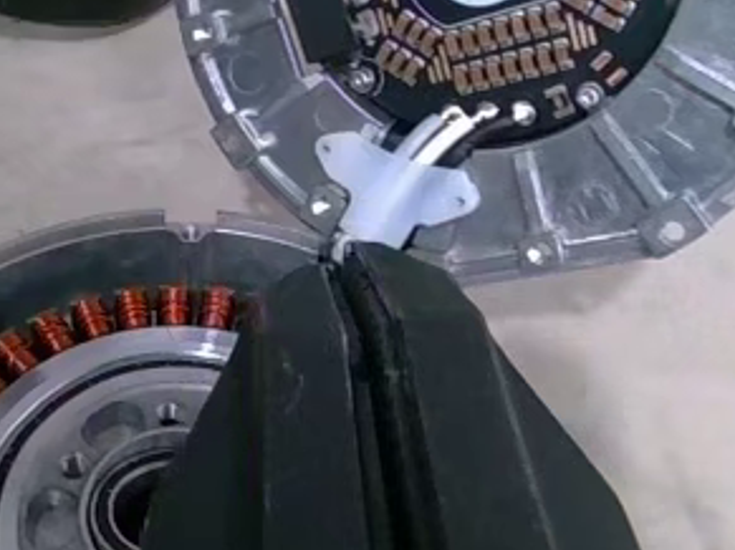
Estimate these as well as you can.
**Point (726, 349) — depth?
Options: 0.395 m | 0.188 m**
0.188 m

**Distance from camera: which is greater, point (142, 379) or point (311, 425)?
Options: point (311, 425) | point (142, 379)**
point (142, 379)

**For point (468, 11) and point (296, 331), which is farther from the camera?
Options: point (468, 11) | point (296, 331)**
point (468, 11)

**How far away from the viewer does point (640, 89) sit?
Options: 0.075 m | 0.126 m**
0.126 m

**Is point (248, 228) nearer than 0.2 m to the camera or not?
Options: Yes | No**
Yes

